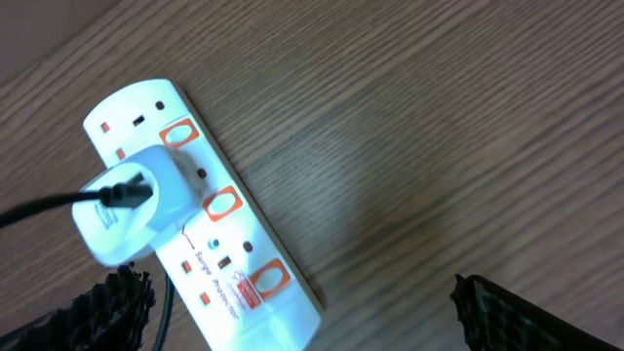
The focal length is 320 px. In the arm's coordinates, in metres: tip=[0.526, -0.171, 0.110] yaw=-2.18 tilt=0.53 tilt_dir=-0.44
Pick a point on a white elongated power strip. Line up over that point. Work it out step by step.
White elongated power strip: at (252, 303)
Spot straight below the gripper: (327, 242)
Gap right in the image ≈ -0.043 m
Gap up in the image ≈ -0.034 m
Image right, in the arm's axes = (cos(yaw), sin(yaw)) = (cos(-2.18), sin(-2.18)) = (-0.572, -0.820)
Image up, in the arm's axes = (-sin(yaw), cos(yaw)) = (0.820, -0.572)
Move = gap right * image right + gap up * image up = -0.043 * (-0.572, -0.820) + (-0.034) * (0.820, -0.572) = (-0.003, 0.055) m
Goal = tip + move = (0.526, -0.171) + (-0.003, 0.055) = (0.523, -0.116) m
Length of the move = sqrt((-0.003)^2 + 0.055^2) = 0.055 m
Already lined up (within 0.02 m)? 0.055 >= 0.02, so no
